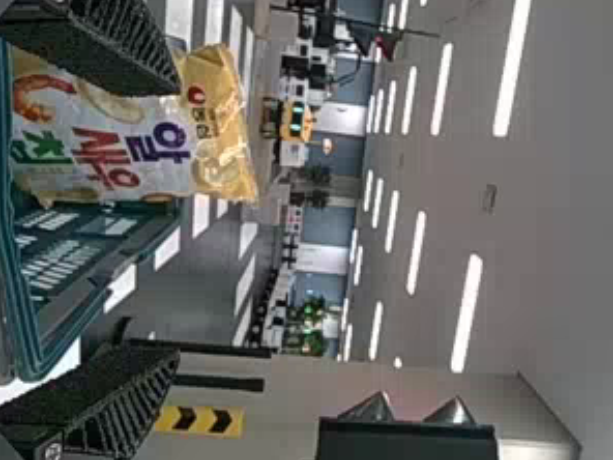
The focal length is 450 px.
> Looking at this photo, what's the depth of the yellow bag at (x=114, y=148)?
0.41 m.
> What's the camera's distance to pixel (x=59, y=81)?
0.37 m.
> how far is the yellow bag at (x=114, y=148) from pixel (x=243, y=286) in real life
7.30 m.
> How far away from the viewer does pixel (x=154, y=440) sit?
2.47 m.
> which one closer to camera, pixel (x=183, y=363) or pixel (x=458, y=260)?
Pixel (x=183, y=363).
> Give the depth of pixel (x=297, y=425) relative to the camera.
2.47 m.
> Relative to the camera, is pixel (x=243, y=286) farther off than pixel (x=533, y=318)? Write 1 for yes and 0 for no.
1
